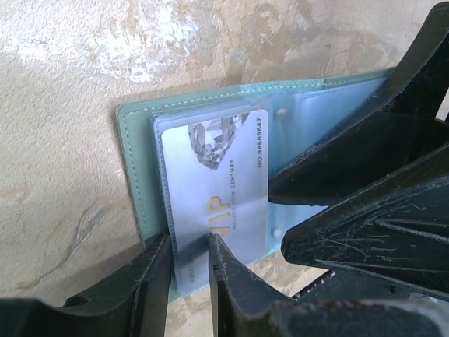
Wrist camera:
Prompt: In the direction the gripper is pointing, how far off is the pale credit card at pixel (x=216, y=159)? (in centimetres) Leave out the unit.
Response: 2.4

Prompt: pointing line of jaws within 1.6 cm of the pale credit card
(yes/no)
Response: No

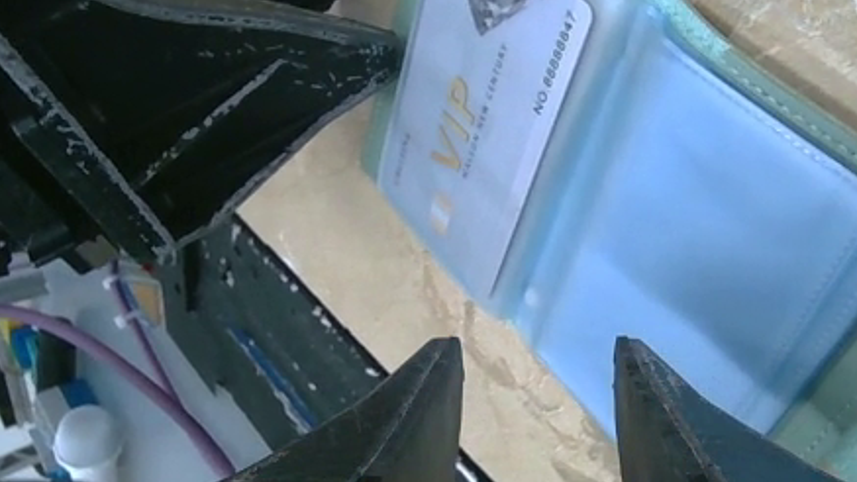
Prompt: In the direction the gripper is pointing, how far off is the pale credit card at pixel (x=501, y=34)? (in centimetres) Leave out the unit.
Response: 7.4

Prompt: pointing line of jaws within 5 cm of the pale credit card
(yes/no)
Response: Yes

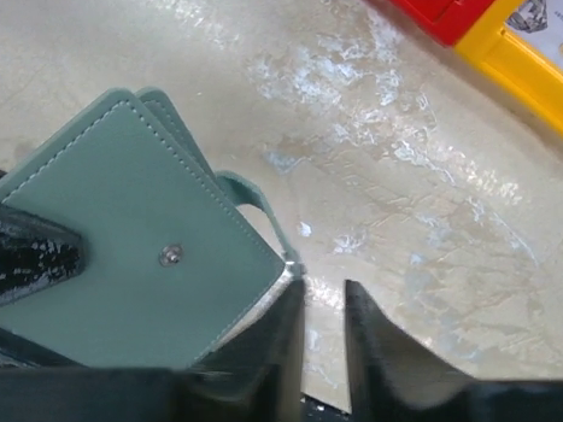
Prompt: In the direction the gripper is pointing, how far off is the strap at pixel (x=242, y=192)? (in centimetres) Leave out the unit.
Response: 5.0

